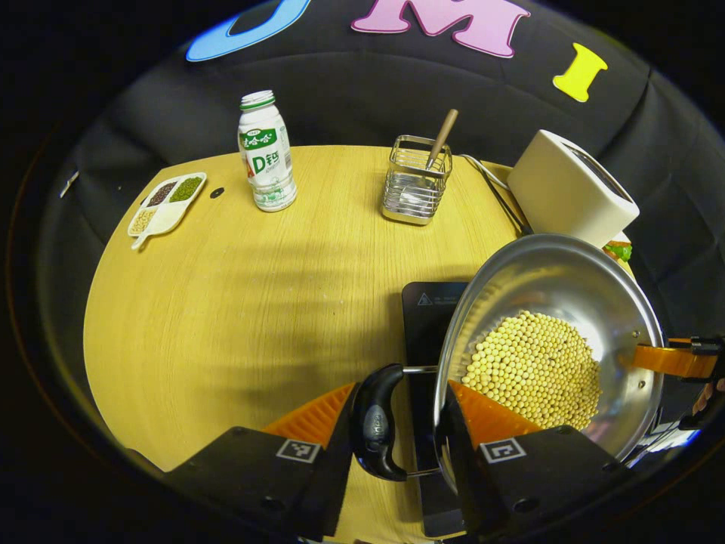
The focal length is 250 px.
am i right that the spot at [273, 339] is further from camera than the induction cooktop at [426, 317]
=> yes
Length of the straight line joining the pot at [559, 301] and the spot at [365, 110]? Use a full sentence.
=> The distance separating the pot at [559, 301] and the spot at [365, 110] is roughly 56.4 cm.
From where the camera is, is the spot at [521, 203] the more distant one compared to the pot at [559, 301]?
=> yes
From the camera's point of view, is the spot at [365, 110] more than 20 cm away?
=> yes
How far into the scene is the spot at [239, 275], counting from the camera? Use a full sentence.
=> The range from the camera to the spot at [239, 275] is 27.9 cm.
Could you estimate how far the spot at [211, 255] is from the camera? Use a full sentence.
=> The range from the camera to the spot at [211, 255] is 29.4 cm.
